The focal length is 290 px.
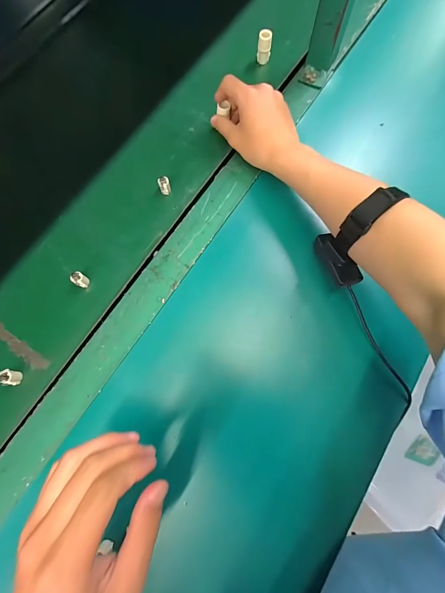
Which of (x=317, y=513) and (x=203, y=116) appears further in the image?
(x=203, y=116)

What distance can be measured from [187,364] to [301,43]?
55.3 centimetres

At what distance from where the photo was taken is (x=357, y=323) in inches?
13.89

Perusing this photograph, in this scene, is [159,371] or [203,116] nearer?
[159,371]

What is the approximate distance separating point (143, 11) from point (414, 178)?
63.3cm

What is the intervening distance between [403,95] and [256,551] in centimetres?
73.7

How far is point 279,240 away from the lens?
1.276 feet

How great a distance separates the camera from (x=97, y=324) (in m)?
0.359

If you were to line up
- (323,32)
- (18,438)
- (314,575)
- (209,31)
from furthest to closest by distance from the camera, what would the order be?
(209,31) → (323,32) → (18,438) → (314,575)

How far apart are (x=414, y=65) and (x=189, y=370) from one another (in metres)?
0.668

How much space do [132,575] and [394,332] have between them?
339 millimetres

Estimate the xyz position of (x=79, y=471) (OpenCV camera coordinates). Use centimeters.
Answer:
(-9.7, 11.9, 19.8)

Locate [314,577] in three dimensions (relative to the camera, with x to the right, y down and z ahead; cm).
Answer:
(9.0, 27.6, 28.8)

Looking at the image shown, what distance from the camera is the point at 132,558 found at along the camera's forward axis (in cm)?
18.4

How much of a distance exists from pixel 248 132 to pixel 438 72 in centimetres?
42.6

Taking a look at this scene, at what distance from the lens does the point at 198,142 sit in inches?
17.23

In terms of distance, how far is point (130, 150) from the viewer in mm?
434

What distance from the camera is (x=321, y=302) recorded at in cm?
36.6

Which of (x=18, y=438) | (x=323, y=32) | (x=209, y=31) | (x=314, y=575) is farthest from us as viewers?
(x=209, y=31)

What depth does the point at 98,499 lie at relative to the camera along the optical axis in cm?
17.9

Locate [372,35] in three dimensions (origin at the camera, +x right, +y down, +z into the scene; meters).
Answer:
(0.272, -0.473, 0.529)

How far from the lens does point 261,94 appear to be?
0.354m
